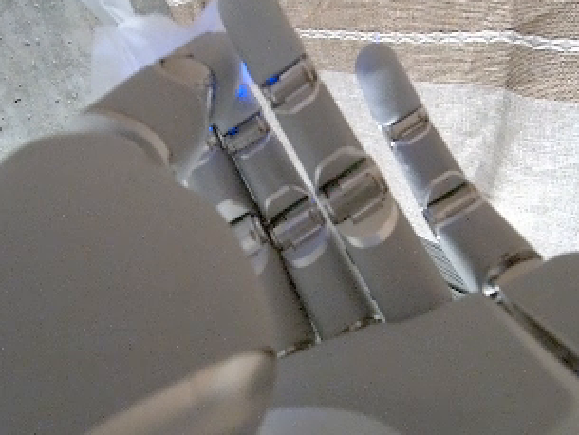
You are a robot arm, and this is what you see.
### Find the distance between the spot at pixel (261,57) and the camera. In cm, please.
Roughly 10.4cm.

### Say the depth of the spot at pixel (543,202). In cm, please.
That's 50.6cm.

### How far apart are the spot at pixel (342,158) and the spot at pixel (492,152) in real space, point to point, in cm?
Somewhere around 49.1cm.

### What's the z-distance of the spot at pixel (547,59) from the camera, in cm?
Depth: 42.3cm.

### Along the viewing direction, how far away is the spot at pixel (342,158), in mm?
Its depth is about 103mm.

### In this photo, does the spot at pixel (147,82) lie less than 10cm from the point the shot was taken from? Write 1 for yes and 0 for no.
1

